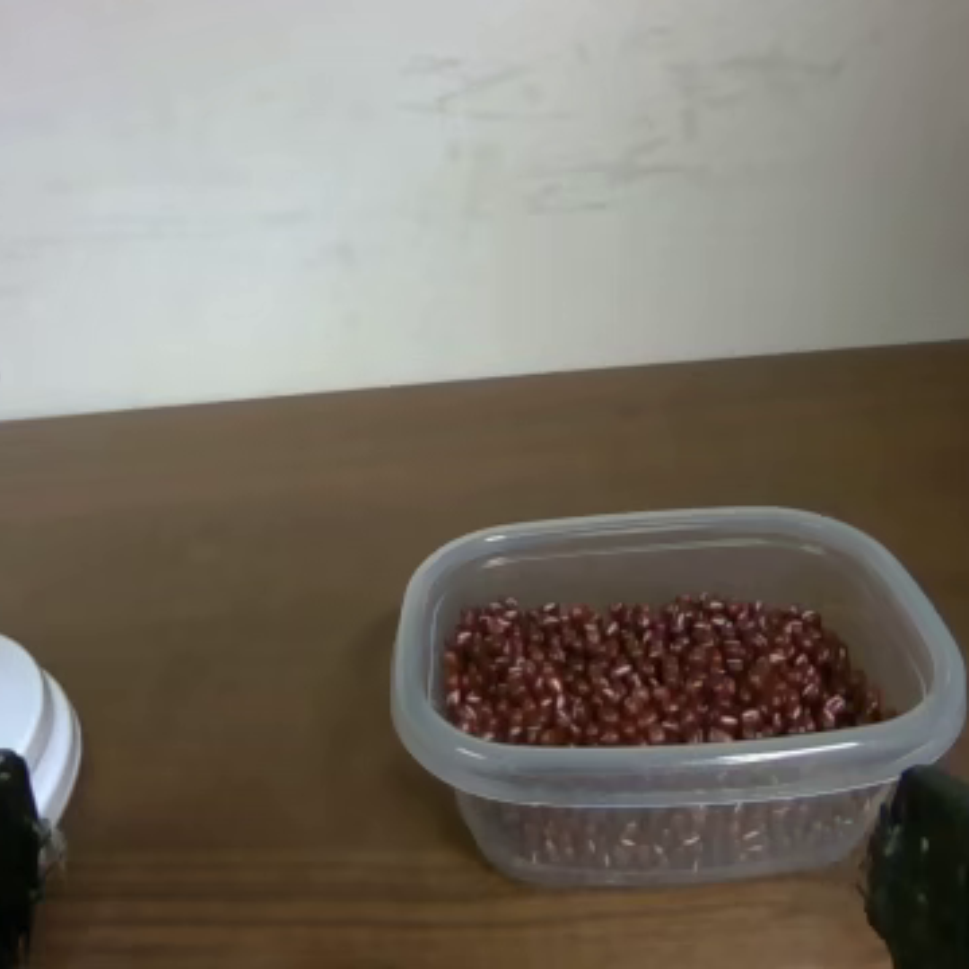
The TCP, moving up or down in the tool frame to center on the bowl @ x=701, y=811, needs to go 0.107 metres down.
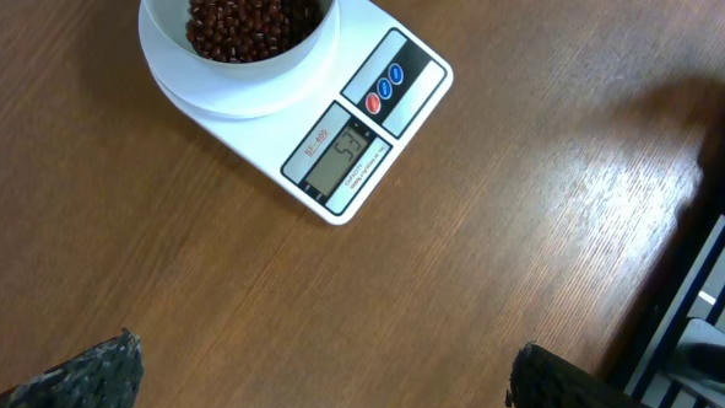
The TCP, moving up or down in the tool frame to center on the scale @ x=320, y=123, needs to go 0.009 metres up.
